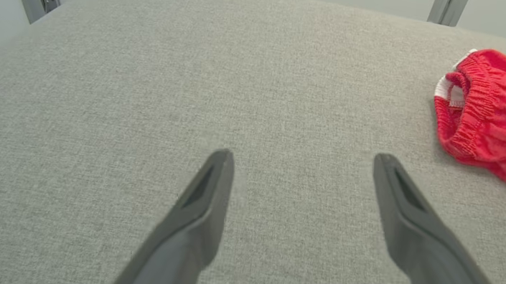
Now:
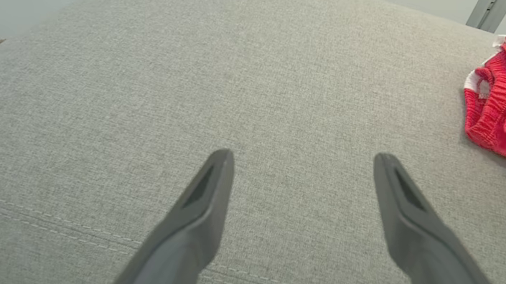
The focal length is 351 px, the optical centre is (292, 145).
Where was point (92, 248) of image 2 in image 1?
out of view
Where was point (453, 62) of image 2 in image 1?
[417, 68]
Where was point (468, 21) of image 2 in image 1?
[430, 14]
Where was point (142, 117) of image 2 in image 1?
[77, 180]
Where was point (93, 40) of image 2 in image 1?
[20, 91]
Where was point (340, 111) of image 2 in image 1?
[301, 142]
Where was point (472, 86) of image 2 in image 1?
[443, 93]
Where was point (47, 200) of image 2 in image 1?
out of view
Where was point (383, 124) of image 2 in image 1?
[349, 151]
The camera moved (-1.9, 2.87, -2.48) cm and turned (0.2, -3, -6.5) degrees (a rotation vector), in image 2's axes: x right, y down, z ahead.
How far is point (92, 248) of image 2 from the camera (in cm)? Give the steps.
Same point in image 1: out of view, so can't triangulate
Depth by eye ≈ 21.4 cm
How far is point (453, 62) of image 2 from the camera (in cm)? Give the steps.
Same point in image 1: (417, 68)
Lens distortion: small
Corrected for the turn = (417, 68) rotated by (-0.2, 3, 6.5) degrees = (446, 84)
Parallax in y = 84 − 62 = 22 px
Pixels from centre = 84 − 145 = -61 px
Depth = (focal length × move down − pixels from centre × move ahead) / parallax = (351 × 2.87 − (-61) × (-2.48)) / 22 = (1007.37 − 151.28) / 22 = 856.09 / 22 = 38.9 cm
